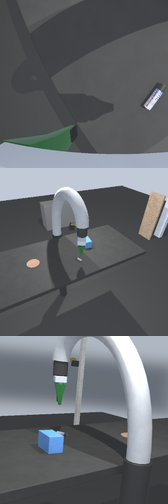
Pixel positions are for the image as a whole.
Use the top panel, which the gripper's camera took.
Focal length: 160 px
The estimated depth of the battery @ (x=154, y=96) from the camera is two hundred forty-nine millimetres.
The spot at pixel (x=143, y=11) appears at a camera distance of two hundred sixty millimetres.
Looking through the camera, the spot at pixel (x=0, y=11) is about one thousand three hundred eighty-one millimetres away.
Subtracting the depth of the spot at pixel (x=39, y=37) from that of the spot at pixel (x=6, y=56) gives one thousand forty-eight millimetres.
